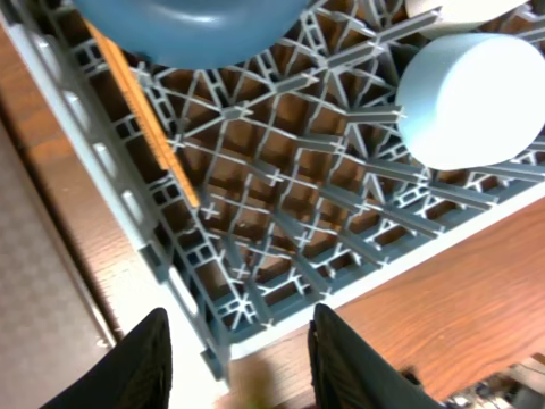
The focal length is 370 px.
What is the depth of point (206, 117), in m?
0.331
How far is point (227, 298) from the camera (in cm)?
36.8
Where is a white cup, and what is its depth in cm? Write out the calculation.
Position in the image: (476, 84)
Edges: (474, 34), (474, 166)
Apparent size = 166 - 34 = 132 px
True size ~ 10.2 cm
Distance from the camera = focal length * true size / apparent size = 370 * 10.2 / 132 = 28.6 cm
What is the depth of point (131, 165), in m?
0.318
